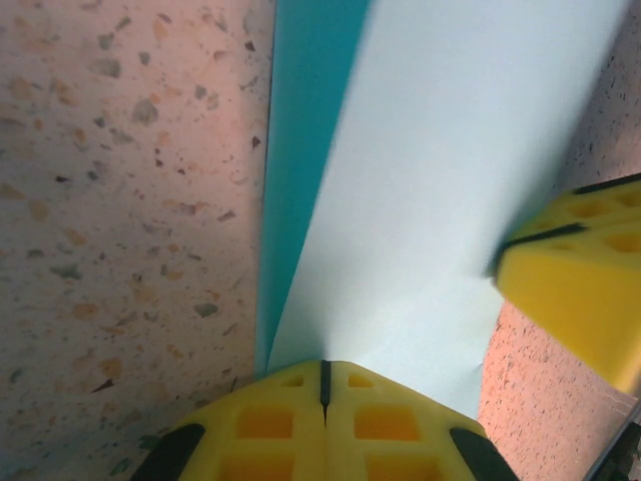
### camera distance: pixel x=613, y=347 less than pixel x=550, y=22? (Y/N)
Y

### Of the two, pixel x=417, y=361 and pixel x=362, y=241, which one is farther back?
pixel x=417, y=361

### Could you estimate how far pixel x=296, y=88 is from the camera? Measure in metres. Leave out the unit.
0.072

